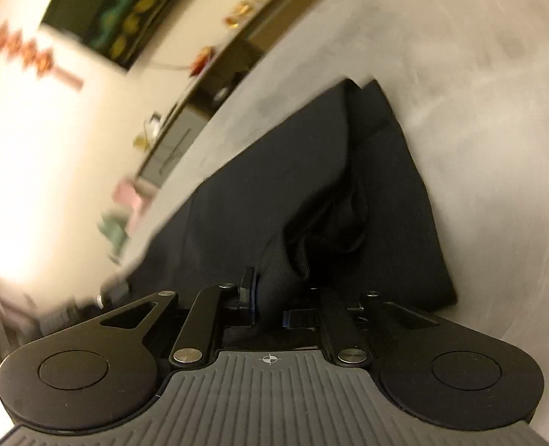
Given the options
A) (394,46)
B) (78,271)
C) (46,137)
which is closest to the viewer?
(394,46)

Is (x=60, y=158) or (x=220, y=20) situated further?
(x=60, y=158)

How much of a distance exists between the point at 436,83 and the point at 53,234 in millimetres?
3275

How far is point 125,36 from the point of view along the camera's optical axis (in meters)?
1.206

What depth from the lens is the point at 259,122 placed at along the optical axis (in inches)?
12.68

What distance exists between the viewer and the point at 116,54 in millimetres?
1274

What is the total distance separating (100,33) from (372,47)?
5.831 feet

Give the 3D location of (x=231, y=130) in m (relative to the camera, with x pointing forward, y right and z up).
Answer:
(0.391, -0.064, 0.137)

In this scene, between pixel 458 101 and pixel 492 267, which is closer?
pixel 492 267

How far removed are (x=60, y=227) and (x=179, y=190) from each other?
269.1cm

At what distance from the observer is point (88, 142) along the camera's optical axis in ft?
5.739

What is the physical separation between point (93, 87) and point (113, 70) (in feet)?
0.674

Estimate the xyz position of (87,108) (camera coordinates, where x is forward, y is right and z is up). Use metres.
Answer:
(1.559, -1.366, 0.831)

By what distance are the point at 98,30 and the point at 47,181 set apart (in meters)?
1.463

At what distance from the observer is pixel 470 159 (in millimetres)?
113

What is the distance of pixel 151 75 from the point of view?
5.009ft

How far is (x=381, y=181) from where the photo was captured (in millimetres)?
133

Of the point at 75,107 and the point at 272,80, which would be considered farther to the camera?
the point at 75,107

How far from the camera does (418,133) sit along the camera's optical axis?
0.143 m

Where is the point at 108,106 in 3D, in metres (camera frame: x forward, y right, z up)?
(1.597, -1.186, 0.830)

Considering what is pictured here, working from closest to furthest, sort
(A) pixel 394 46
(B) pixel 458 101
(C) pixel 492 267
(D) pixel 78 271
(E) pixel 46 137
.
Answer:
(C) pixel 492 267 → (B) pixel 458 101 → (A) pixel 394 46 → (E) pixel 46 137 → (D) pixel 78 271

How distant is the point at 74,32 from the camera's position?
1060mm

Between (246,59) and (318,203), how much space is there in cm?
165.5
